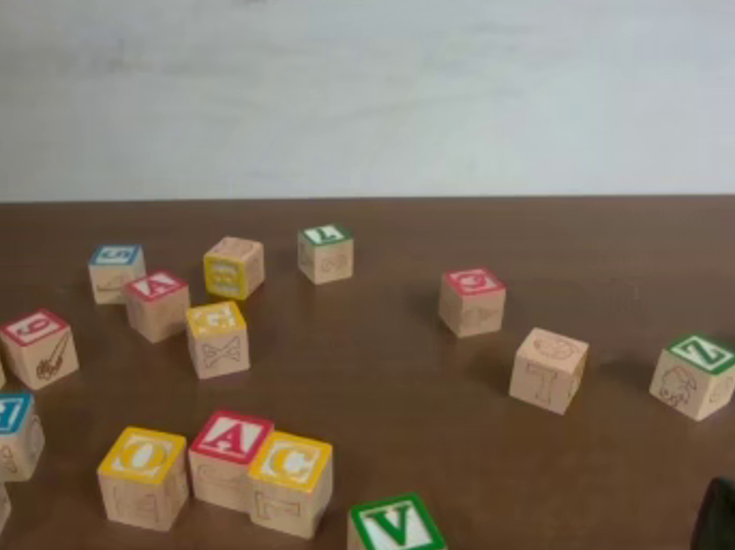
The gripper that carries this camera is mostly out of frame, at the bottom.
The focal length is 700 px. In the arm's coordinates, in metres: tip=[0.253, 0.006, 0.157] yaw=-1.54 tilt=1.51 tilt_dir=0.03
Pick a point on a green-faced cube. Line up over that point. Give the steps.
Green-faced cube: pixel (397, 544)
Spot straight below the gripper: below the image
Gap right in the image ~ 0.033 m
Gap up in the image ~ 0.116 m
Image right, in the arm's axes = (cos(yaw), sin(yaw)) = (cos(-1.54), sin(-1.54)) = (0.031, -1.000)
Image up, in the arm's axes = (-sin(yaw), cos(yaw)) = (1.000, 0.031)
Move = gap right * image right + gap up * image up = 0.033 * (0.031, -1.000) + 0.116 * (1.000, 0.031) = (0.117, -0.029) m
Goal = tip + move = (0.253, 0.006) + (0.117, -0.029) = (0.370, -0.023) m
Length of the move = sqrt(0.117**2 + (-0.029)**2) = 0.121 m
Lined up before the move (within 0.02 m)? 0.121 >= 0.02, so no
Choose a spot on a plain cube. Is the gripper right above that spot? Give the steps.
Plain cube: pixel (553, 354)
Spot straight below the gripper: below the image
Gap right in the image ~ 0.127 m
Gap up in the image ~ 0.236 m
Image right, in the arm's axes = (cos(yaw), sin(yaw)) = (cos(-1.54), sin(-1.54)) = (0.031, -1.000)
Image up, in the arm's axes = (-sin(yaw), cos(yaw)) = (1.000, 0.031)
Move = gap right * image right + gap up * image up = 0.127 * (0.031, -1.000) + 0.236 * (1.000, 0.031) = (0.240, -0.120) m
Goal = tip + move = (0.253, 0.006) + (0.240, -0.120) = (0.493, -0.114) m
Length of the move = sqrt(0.240**2 + (-0.120)**2) = 0.268 m
Lined up (within 0.02 m)? 0.268 >= 0.02, so no
